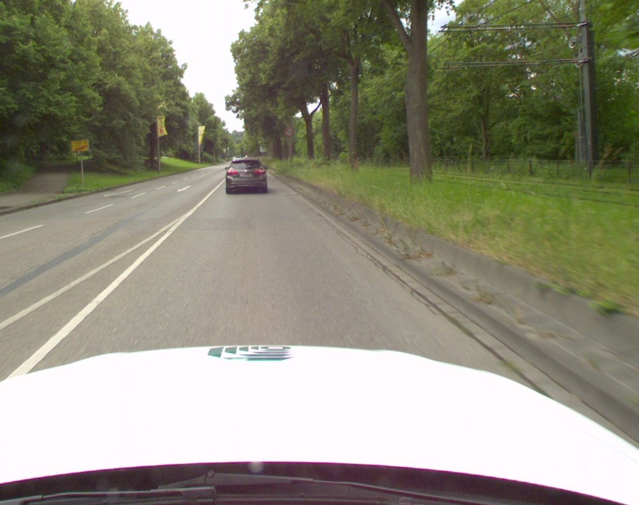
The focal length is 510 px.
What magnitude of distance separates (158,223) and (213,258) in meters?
4.52

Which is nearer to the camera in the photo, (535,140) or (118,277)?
(118,277)

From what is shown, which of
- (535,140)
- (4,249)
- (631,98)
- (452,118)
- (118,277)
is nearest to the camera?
(118,277)

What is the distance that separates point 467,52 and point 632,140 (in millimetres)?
12442

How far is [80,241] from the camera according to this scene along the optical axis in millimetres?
9113

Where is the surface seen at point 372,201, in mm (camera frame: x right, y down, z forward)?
(1065, -1100, 11135)

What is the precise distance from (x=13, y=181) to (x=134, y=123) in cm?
1384

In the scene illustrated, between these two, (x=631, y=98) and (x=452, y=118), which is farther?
(x=452, y=118)

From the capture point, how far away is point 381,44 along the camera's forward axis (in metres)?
16.9

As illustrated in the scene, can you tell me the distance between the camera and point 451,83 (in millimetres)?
41176

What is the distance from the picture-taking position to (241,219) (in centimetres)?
1236

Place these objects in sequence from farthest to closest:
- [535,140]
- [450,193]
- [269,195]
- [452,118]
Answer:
[452,118] → [535,140] → [269,195] → [450,193]

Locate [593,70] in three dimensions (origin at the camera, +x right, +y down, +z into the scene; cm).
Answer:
(1322, -893, 2602)

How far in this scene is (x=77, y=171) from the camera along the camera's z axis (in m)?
38.7

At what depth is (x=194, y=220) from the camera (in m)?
12.0

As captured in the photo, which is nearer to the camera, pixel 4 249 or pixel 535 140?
pixel 4 249

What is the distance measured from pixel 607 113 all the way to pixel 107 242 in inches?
1060

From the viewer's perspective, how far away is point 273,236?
988cm

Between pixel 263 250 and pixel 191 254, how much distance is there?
1.17 metres

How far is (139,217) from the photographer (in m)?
12.8

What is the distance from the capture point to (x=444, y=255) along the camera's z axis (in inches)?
271

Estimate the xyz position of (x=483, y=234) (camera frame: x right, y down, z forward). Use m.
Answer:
(2.01, -0.28, 6.91)

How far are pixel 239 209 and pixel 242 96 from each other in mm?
25460
